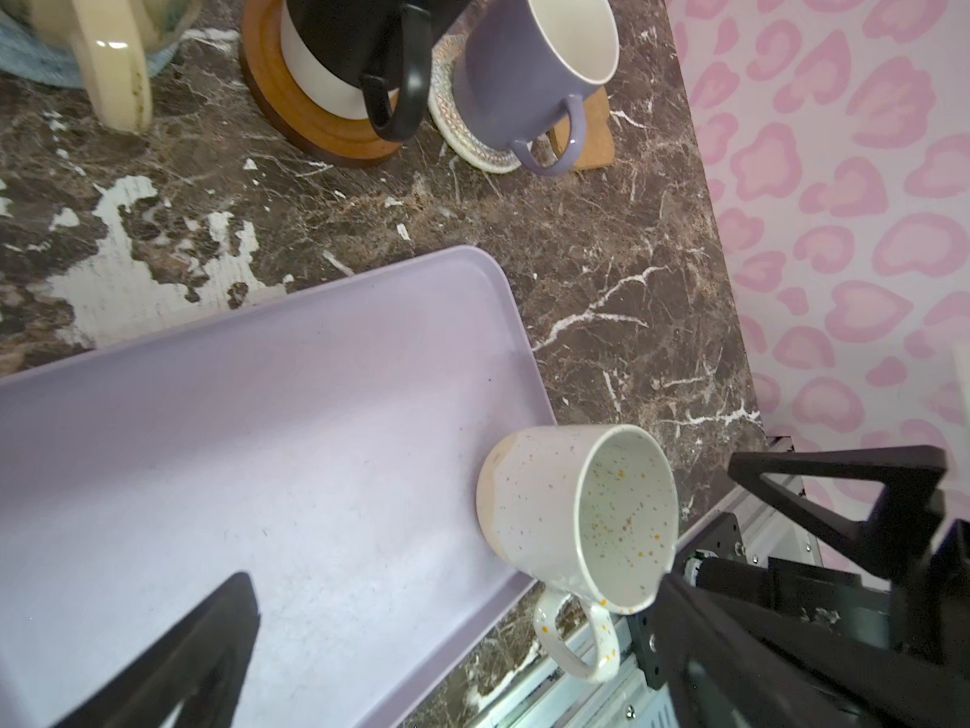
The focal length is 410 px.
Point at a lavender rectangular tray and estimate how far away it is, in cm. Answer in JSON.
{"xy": [274, 441], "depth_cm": 21.5}
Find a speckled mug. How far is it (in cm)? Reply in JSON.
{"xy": [577, 486], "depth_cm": 19.7}
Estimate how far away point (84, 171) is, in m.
0.19
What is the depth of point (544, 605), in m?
0.24
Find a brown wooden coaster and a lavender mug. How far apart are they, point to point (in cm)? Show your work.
Brown wooden coaster: at (339, 140), depth ~ 24.7 cm
Lavender mug: at (541, 54), depth ~ 24.3 cm
Gap across the image ~ 13.0 cm
Depth gap = 24.7 - 24.3 = 0.4 cm
Total distance = sqrt(gap across the image**2 + depth gap**2) = sqrt(13.0**2 + 0.4**2) = 13.0 cm
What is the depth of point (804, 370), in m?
0.56
